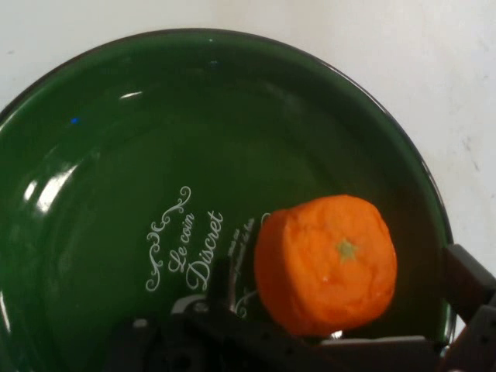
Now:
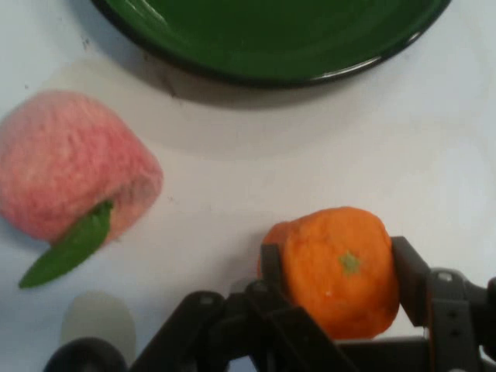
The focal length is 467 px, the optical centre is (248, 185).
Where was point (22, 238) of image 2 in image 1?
out of view
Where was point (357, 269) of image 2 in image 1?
moved
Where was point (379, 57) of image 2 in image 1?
out of view
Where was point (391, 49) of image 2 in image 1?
out of view
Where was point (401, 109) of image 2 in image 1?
out of view
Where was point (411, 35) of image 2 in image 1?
out of view
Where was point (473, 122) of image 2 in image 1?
out of view
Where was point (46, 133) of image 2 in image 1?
out of view
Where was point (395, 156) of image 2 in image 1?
out of view
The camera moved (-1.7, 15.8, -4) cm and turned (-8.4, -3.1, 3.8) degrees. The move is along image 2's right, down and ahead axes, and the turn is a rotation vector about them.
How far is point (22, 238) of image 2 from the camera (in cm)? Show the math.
Same point in image 1: out of view, so can't triangulate
Depth ≈ 23.8 cm
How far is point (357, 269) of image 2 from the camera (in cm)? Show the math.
Same point in image 1: it moved, so can't triangulate
Depth ≈ 16.3 cm
